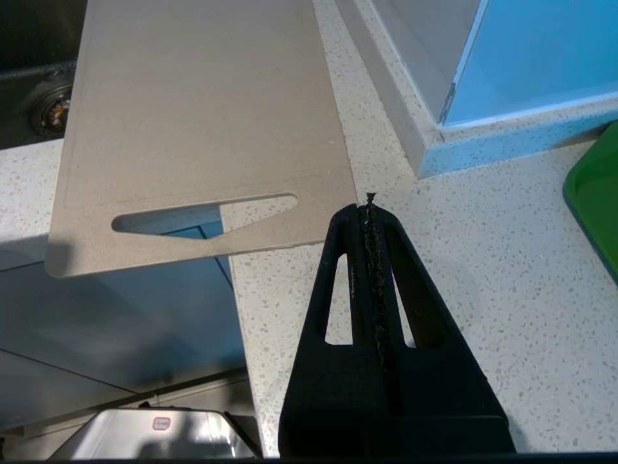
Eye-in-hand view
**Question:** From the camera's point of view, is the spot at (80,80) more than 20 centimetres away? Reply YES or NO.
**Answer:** YES

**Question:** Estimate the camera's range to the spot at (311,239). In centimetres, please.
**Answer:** approx. 31.9 centimetres

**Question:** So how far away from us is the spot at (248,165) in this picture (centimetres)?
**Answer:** approx. 35.3 centimetres

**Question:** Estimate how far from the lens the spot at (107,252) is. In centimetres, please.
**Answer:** approx. 32.6 centimetres

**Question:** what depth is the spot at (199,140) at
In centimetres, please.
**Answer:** approx. 36.8 centimetres

